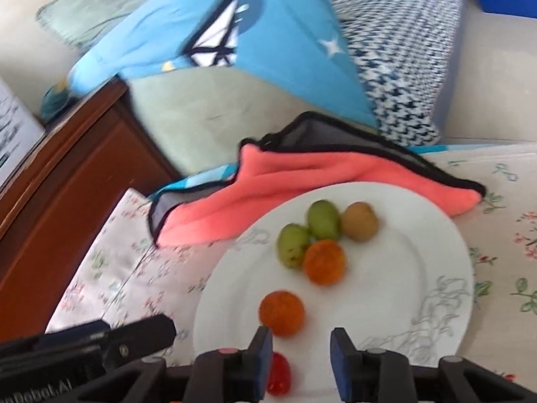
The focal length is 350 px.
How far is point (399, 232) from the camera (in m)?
0.243
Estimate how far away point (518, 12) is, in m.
1.028
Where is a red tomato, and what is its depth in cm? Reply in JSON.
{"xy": [280, 377], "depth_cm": 19.9}
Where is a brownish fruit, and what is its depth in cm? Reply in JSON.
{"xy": [358, 222], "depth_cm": 24.6}
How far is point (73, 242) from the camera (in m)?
0.378
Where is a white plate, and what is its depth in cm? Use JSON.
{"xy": [402, 296], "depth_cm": 21.5}
